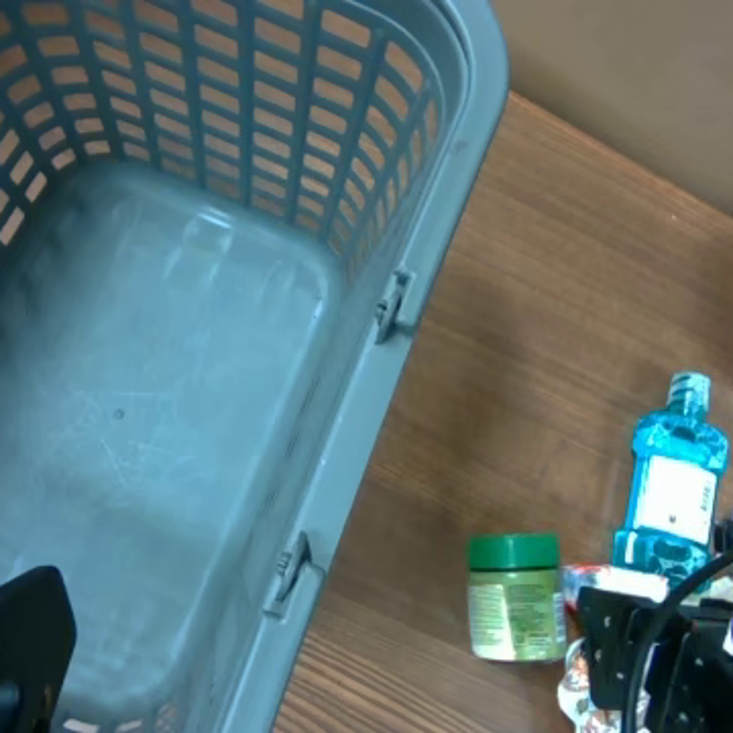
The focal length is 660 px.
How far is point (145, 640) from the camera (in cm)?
42.1
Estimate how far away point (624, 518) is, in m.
0.536
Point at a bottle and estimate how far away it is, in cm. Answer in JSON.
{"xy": [679, 444], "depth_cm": 52.4}
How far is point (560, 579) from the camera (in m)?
0.466
